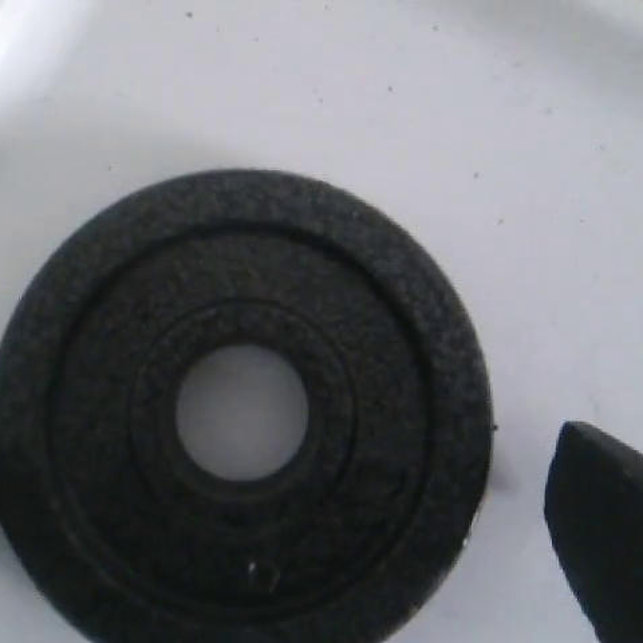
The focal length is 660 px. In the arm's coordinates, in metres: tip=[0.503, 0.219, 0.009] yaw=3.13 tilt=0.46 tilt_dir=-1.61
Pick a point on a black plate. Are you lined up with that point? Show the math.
Black plate: pixel (241, 410)
Spot straight below the gripper: (274, 468)
Offset right in the picture ≈ -0.006 m
Offset up in the picture ≈ 0.010 m
Picture right, in the arm's axes = (cos(yaw), sin(yaw)) = (cos(3.13), sin(3.13)) = (-1.000, 0.012)
Picture up, in the arm's axes = (-sin(yaw), cos(yaw)) = (-0.012, -1.000)
Move = offset right × picture right + offset up × picture up = -0.006 × (-1.000, 0.012) + 0.010 × (-0.012, -1.000) = (0.006, -0.010) m
Target = tip + move = (0.503, 0.219) + (0.006, -0.010) = (0.509, 0.209) m
Distance to move = √(0.006² + (-0.010)²) = 0.012 m
Lined up (within 0.02 m)? 0.012 < 0.02, so yes
